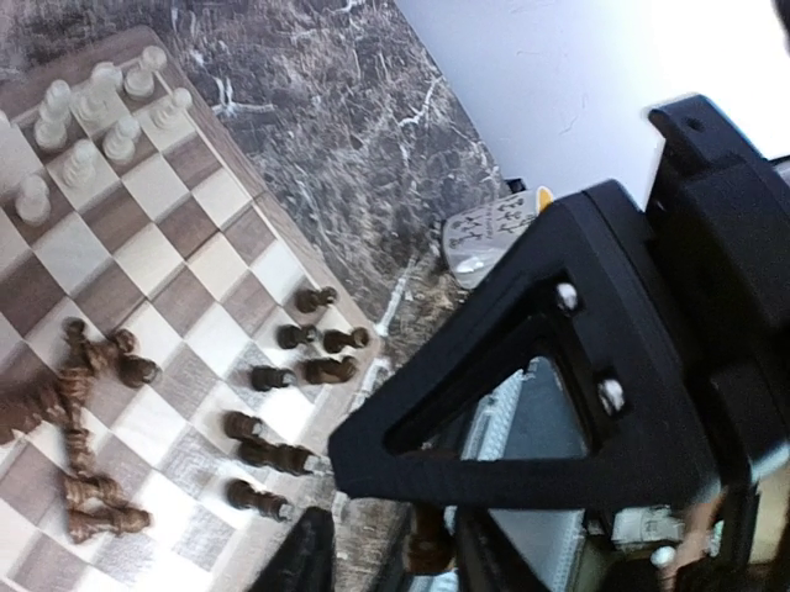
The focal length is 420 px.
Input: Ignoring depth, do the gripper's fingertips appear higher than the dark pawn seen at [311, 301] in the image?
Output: No
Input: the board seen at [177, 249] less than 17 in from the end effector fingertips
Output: Yes
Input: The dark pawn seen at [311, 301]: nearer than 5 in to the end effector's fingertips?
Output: No
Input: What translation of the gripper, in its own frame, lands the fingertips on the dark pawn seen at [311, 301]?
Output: Left by 1.9 in, down by 0.8 in, forward by 6.9 in
